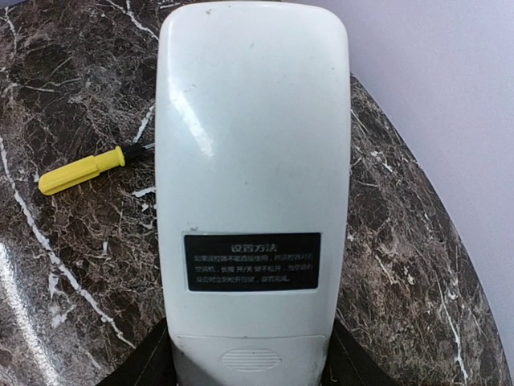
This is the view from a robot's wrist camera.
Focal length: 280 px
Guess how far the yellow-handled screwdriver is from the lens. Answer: 8.1 inches.
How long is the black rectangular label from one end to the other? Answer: 1.4 inches.
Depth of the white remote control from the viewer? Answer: 2.6 inches.
